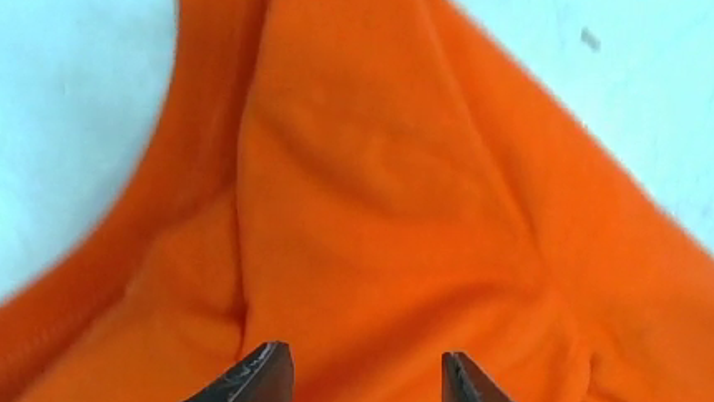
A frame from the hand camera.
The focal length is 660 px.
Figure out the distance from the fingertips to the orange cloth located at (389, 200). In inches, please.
about 4.1 in

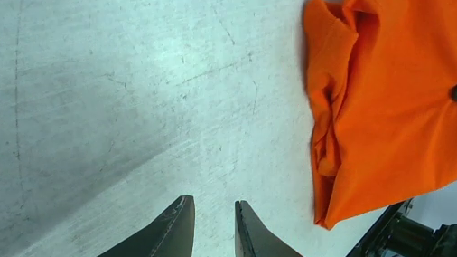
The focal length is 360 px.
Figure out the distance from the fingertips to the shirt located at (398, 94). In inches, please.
about 7.9 in

